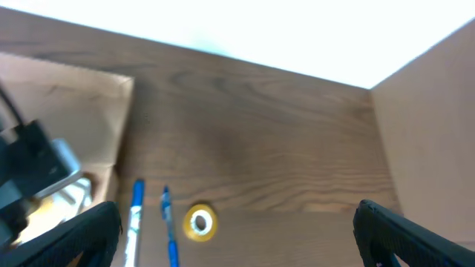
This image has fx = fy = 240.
- Going 60 centimetres along the direction the fingers point: short of the blue pen at pixel x=165, y=196 still? Reply YES or NO.
- NO
- Camera distance of the tape roll?
- roughly 38.9 centimetres
- Relative to the TCP, is the blue pen at pixel x=165, y=196 off to the right? Reply YES or NO.
- NO
- Does the tape roll appear on the left or right relative to the tool tip?
- left
